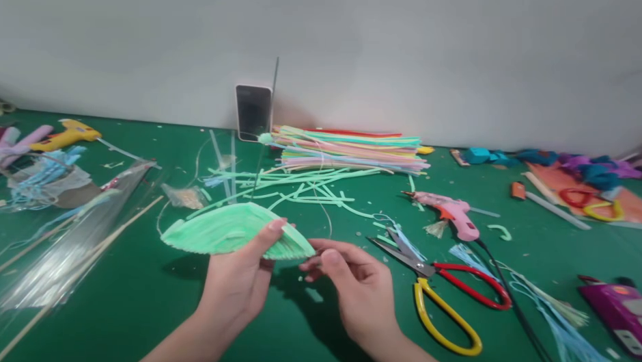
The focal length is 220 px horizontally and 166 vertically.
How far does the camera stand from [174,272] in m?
0.281

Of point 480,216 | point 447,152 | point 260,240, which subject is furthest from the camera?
point 447,152

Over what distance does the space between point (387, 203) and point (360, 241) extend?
118mm

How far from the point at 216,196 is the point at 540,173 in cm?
75.7

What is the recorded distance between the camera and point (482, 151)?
54.8 centimetres

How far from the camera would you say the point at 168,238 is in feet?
0.698

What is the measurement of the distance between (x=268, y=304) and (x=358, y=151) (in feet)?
1.211

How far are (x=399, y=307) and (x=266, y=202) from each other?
272mm

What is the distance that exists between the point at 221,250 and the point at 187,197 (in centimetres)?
18.0

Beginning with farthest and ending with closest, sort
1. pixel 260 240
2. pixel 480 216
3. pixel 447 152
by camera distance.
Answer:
pixel 447 152 → pixel 480 216 → pixel 260 240

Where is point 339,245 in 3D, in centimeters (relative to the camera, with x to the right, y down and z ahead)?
(1.9, 8.9, 23.4)

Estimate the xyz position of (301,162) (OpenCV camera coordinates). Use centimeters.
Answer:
(-4.1, -5.1, 44.0)

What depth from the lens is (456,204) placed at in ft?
1.348

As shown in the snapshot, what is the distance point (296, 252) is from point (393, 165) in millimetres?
331

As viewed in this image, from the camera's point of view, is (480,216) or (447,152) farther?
(447,152)

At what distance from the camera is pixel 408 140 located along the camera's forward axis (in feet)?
1.527

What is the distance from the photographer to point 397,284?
30.8cm

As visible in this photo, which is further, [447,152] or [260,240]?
[447,152]

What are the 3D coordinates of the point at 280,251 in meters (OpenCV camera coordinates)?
(-0.041, 0.093, 0.218)

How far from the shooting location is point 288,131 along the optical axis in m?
0.440

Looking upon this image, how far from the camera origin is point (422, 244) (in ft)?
1.181

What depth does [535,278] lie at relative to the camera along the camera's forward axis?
34.9 centimetres
